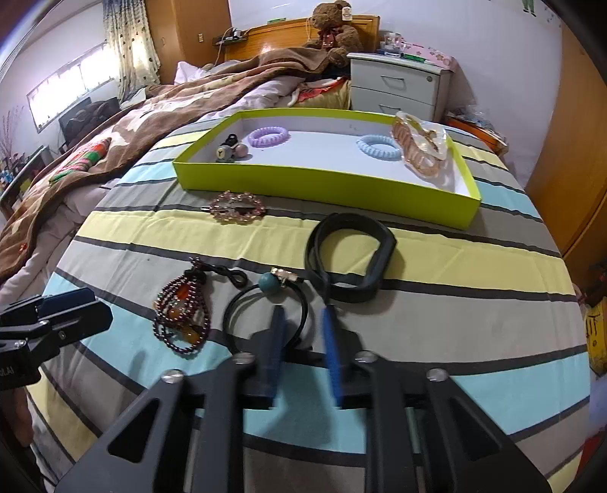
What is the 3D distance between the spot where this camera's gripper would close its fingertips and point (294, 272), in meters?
0.031

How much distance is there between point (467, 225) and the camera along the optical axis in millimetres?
152

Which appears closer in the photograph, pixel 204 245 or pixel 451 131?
pixel 204 245

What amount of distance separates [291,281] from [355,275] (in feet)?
0.131

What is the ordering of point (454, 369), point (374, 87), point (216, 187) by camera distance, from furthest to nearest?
point (374, 87) → point (216, 187) → point (454, 369)

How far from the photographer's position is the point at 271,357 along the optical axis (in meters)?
0.080

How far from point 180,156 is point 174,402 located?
226 mm

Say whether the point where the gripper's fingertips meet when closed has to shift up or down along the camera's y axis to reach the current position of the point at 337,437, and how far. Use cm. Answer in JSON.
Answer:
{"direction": "down", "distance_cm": 5.1}

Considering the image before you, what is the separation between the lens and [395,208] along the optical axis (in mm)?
164

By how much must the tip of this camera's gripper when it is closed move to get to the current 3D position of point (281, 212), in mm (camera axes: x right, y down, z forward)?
(-17, -69, 51)

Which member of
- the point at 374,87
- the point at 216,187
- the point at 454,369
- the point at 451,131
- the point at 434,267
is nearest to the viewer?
the point at 454,369

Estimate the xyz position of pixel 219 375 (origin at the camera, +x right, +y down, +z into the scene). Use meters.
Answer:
(-0.027, 0.040, 0.067)

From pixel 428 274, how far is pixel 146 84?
114.14 inches

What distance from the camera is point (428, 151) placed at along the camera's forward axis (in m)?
0.173

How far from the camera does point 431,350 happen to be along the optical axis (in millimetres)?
107

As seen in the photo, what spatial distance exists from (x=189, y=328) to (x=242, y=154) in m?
0.189

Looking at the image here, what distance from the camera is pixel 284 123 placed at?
275mm

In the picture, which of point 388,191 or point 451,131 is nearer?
point 388,191

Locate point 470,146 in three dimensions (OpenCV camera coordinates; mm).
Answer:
(255, -164, 257)

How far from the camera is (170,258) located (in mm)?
161

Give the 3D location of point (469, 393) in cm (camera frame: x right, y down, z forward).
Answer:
(9.3, 7.7, 8.7)

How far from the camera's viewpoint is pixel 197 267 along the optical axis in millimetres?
143

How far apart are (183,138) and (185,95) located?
1070 millimetres

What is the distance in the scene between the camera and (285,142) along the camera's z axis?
25.5cm

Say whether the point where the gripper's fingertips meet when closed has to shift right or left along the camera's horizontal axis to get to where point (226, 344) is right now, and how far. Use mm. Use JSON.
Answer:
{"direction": "left", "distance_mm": 43}

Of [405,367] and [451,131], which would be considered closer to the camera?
[405,367]

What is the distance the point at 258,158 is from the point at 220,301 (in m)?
0.165
